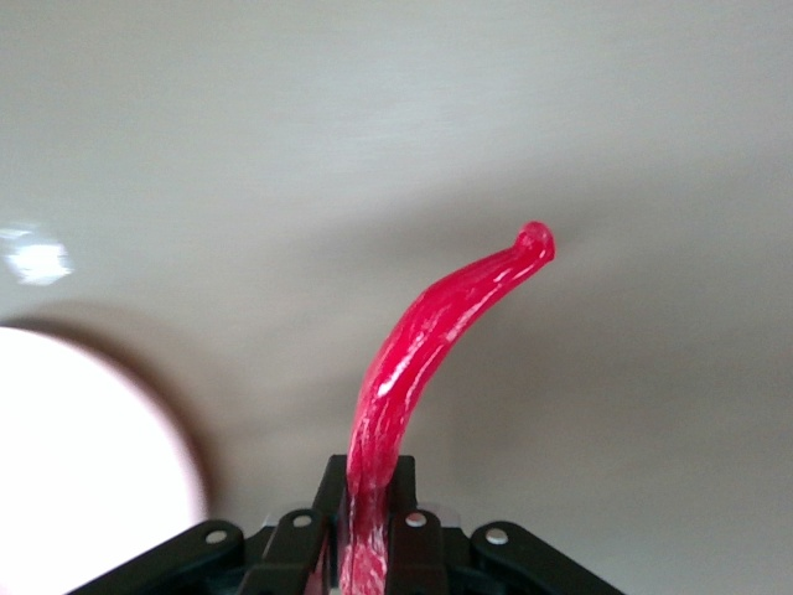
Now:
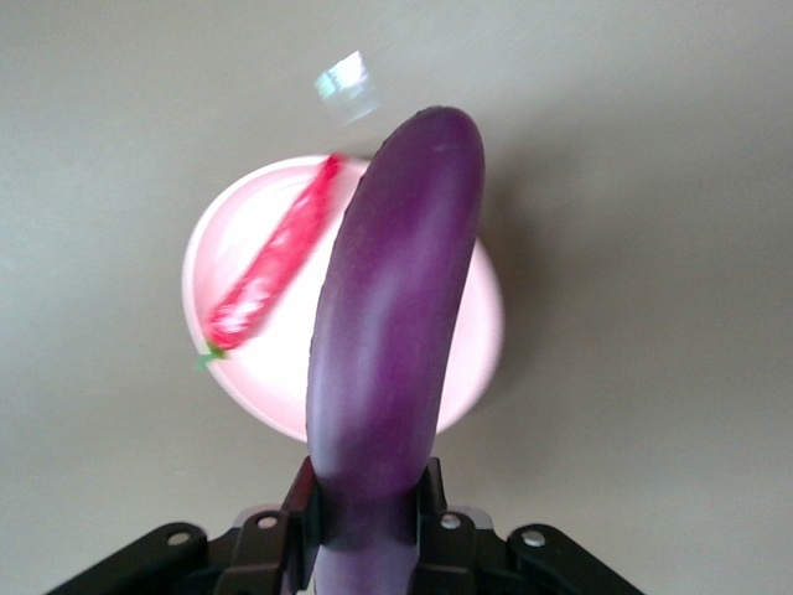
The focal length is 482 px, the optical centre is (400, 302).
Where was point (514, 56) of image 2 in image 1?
[198, 229]
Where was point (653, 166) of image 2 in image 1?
[350, 335]
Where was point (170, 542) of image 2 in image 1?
on the gripper
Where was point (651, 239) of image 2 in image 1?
hidden
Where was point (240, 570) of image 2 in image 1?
on the gripper
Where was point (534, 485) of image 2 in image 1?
out of view
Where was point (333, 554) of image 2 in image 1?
moved
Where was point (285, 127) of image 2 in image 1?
out of view
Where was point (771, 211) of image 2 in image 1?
[469, 379]
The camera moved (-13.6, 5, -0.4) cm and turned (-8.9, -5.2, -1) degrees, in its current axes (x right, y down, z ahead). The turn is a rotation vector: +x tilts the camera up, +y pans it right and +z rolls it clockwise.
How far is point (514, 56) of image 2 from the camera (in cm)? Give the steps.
Same point in image 1: (198, 229)
Lens distortion: small
With the camera's turn undone = (198, 229) rotated by (8.9, 5.2, 1) degrees = (243, 151)
Parallax in x = 243 − 514 = -271 px
Pixels from centre = 243 − 400 = -157 px
Depth = (focal length × move right − pixels from centre × move ahead) / parallax = (482 × (-13.6) − (-157) × (-0.4)) / (-271) = (-6555.2 − 62.8) / (-271) = -6618 / (-271) = 24.4 cm
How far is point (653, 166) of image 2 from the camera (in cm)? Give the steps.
Same point in image 1: (350, 335)
Lens distortion: small
With the camera's turn undone = (350, 335) rotated by (8.9, 5.2, 1) degrees = (394, 259)
Parallax in x = 394 − 653 = -259 px
Pixels from centre = 394 − 400 = -6 px
Depth = (focal length × move right − pixels from centre × move ahead) / parallax = (482 × (-13.6) − (-6) × (-0.4)) / (-259) = (-6555.2 − 2.4) / (-259) = -6557.6 / (-259) = 25.3 cm
